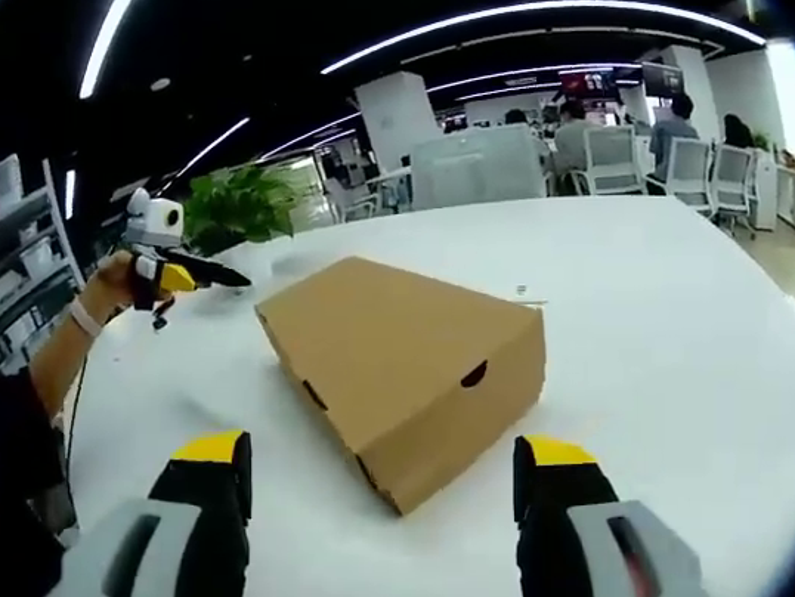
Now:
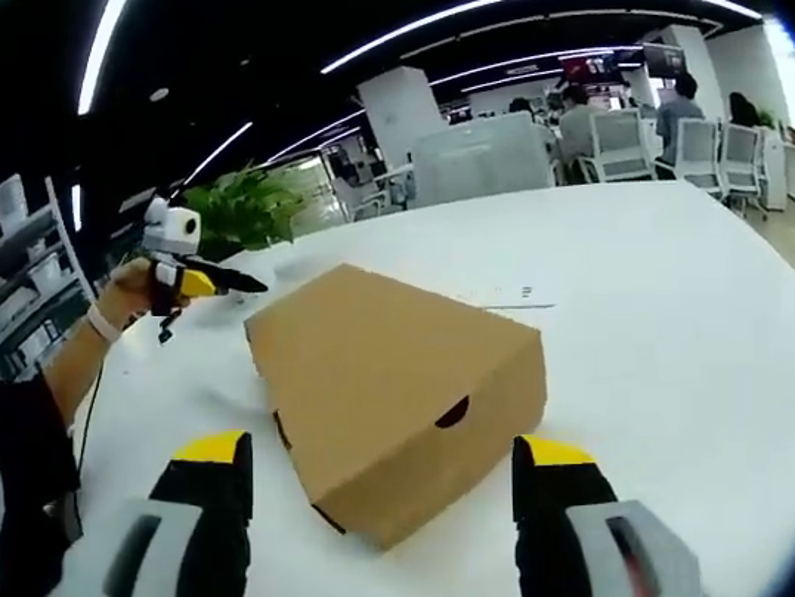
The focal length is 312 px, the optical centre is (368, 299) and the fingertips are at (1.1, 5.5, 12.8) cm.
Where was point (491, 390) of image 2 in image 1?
[502, 360]
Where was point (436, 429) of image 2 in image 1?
[460, 388]
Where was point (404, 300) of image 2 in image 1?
[413, 287]
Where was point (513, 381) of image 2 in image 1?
[519, 354]
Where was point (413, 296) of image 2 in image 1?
[422, 284]
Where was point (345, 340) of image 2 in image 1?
[364, 320]
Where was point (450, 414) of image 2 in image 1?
[472, 375]
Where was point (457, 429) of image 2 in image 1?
[477, 389]
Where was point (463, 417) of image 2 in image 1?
[481, 379]
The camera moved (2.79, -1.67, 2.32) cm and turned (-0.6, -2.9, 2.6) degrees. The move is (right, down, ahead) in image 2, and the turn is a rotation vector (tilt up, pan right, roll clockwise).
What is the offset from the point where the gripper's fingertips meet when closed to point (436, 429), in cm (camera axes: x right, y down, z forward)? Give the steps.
Match in image 1: (460, 388)
Lens distortion: too large to triangulate
Depth: about 13.9 cm
Right of the camera: about 3.3 cm
Down from the camera: about 6.3 cm
From the fingertips = (right, down, depth) - fingertips = (3.3, 6.3, 13.9) - (1.1, 5.5, 12.8) = (2.2, 0.8, 1.1) cm
Between the fingers? maybe
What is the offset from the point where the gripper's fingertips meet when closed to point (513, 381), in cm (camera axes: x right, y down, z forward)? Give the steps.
Match in image 1: (519, 354)
Lens distortion: too large to triangulate
Depth: about 15.7 cm
Right of the camera: about 8.1 cm
Down from the camera: about 4.7 cm
From the fingertips = (right, down, depth) - fingertips = (8.1, 4.7, 15.7) - (1.1, 5.5, 12.8) = (7.0, -0.8, 2.9) cm
Between the fingers? no
